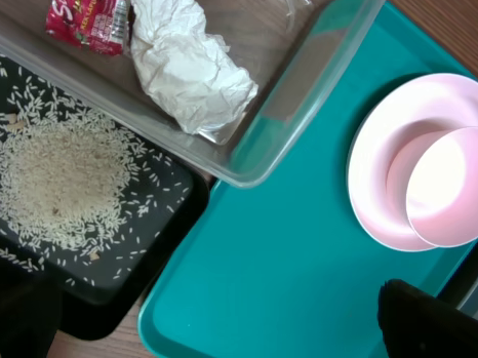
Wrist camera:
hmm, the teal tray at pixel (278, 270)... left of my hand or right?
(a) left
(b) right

(b) right

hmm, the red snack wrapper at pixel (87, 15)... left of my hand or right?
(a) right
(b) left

(b) left

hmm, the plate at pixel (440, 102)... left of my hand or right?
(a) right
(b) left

(a) right

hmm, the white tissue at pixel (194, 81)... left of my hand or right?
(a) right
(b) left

(b) left

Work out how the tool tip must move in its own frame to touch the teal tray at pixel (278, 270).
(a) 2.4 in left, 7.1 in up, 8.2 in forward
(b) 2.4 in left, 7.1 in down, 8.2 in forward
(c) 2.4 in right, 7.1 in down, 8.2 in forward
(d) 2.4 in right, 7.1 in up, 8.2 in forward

(c) 2.4 in right, 7.1 in down, 8.2 in forward

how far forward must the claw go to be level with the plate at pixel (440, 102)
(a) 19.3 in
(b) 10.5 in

(b) 10.5 in

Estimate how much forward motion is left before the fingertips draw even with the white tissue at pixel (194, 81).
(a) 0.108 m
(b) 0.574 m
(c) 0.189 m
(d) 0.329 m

(c) 0.189 m

